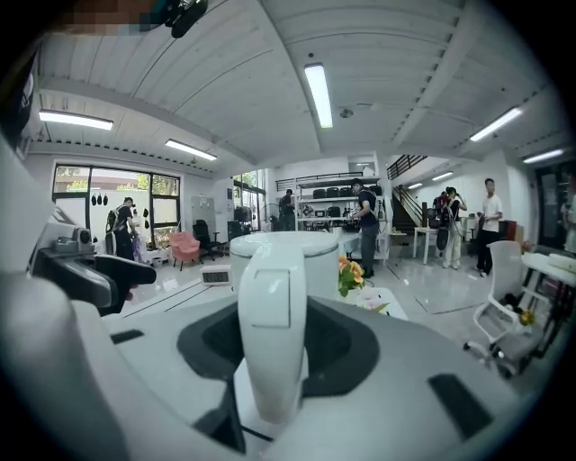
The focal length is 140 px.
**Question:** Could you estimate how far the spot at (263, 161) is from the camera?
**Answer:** 3.7m

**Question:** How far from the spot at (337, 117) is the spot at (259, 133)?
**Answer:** 1.5m

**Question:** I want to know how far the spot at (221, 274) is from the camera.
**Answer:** 0.5m

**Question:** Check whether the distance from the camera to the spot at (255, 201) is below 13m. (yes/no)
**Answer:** yes

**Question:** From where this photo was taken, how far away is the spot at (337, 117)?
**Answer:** 1.9m

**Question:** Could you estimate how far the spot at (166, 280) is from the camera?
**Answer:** 2.2m

